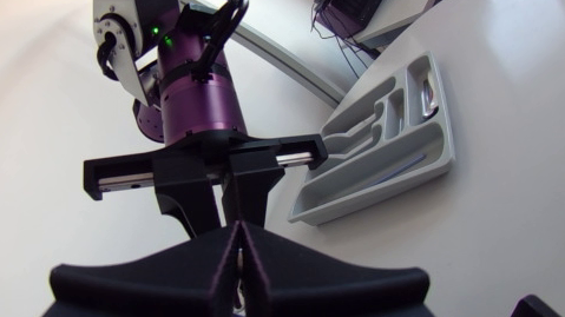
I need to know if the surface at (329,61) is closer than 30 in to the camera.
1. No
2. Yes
1.
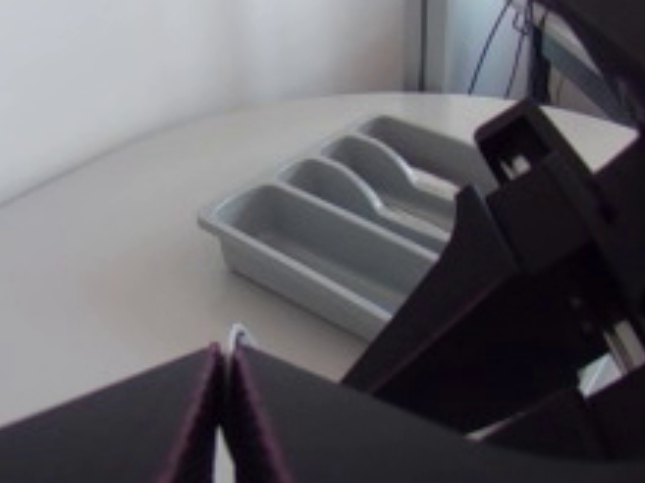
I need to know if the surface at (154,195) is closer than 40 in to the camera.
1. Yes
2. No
1.
